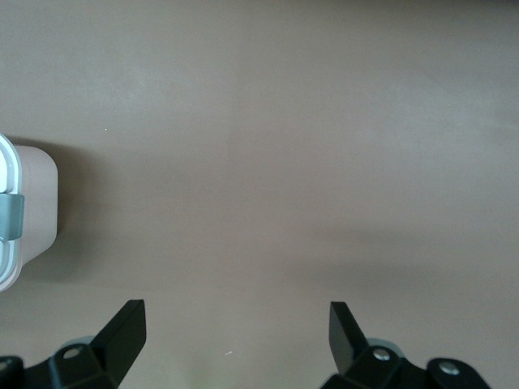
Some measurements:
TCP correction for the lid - left by 13 in, up by 1 in
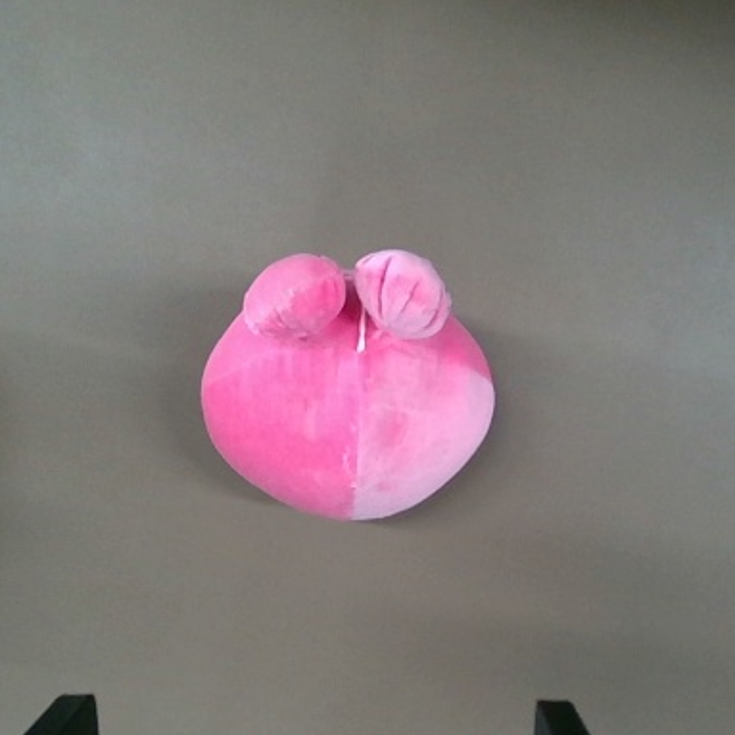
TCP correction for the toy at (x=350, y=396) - right by 0 in, up by 2 in
